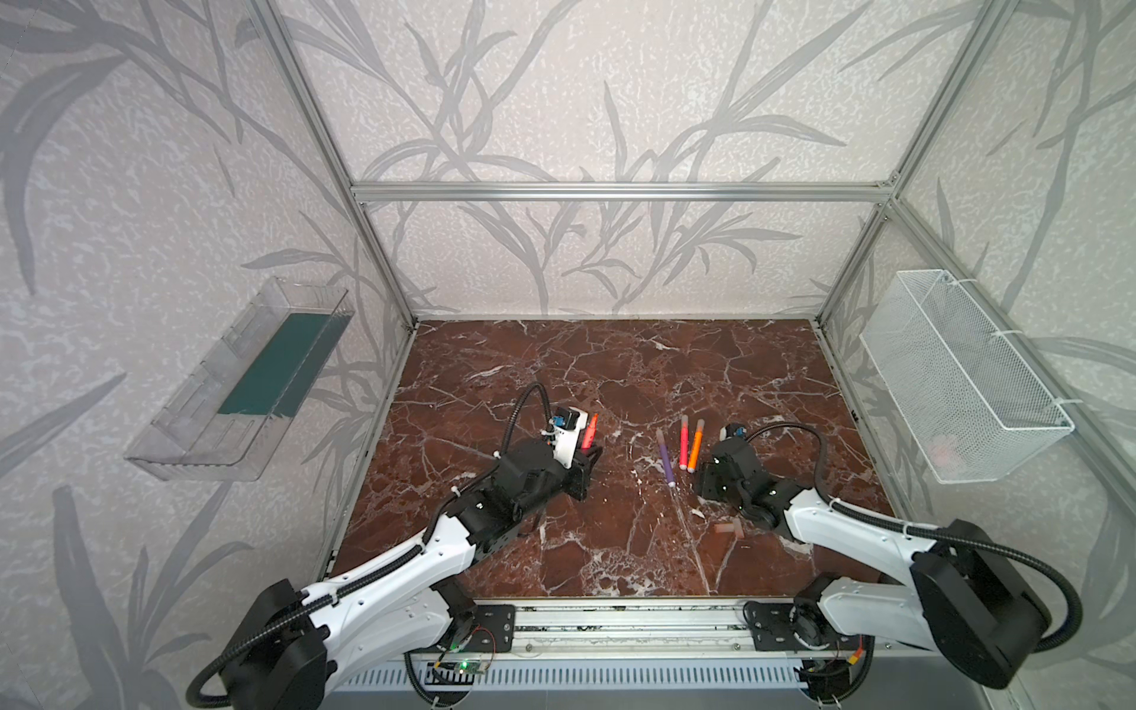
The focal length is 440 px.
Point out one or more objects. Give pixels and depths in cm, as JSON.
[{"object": "aluminium base rail", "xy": [582, 628], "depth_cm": 76.6}, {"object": "aluminium frame crossbar", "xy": [596, 192], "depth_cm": 97.1}, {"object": "white wire mesh basket", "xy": [971, 403], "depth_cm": 64.2}]
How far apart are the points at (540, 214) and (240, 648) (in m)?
0.90
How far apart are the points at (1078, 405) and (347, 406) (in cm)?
130.3
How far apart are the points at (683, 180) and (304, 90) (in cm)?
75.1
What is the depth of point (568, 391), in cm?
108.4
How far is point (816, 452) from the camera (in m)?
0.97
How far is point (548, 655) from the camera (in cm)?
73.1
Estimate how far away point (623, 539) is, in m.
0.85
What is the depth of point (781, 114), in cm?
86.7
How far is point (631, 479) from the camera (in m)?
0.94
